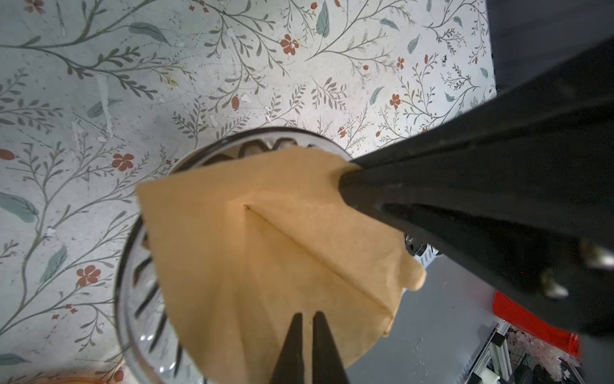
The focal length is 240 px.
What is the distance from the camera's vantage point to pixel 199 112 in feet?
0.69

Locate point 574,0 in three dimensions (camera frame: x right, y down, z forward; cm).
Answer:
(42.2, -28.3, 37.5)

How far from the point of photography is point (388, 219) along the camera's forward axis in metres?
0.09

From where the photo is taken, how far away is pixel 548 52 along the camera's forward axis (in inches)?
16.87

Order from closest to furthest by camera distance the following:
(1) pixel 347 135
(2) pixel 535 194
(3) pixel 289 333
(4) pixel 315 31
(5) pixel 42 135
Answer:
(2) pixel 535 194, (3) pixel 289 333, (5) pixel 42 135, (4) pixel 315 31, (1) pixel 347 135

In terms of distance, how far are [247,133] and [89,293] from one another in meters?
0.21

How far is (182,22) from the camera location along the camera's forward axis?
0.20m

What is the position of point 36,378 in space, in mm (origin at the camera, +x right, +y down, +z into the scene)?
(-207, 133, 184)

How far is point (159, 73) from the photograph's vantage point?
0.631 ft

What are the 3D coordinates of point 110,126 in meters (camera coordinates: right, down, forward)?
(-0.150, -0.047, 0.182)

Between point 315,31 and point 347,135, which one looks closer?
point 315,31

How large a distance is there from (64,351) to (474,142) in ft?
0.98

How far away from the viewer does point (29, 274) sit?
173mm

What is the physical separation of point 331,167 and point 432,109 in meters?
0.34

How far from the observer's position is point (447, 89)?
1.237 feet

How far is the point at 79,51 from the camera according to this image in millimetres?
167

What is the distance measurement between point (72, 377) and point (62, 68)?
21.8 cm

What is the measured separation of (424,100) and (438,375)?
52.0 centimetres

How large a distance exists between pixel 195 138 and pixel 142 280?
0.16 metres

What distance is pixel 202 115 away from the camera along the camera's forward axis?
0.698ft

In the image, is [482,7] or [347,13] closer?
[347,13]

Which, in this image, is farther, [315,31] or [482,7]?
[482,7]

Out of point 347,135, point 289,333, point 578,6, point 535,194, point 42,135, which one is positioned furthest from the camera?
point 578,6
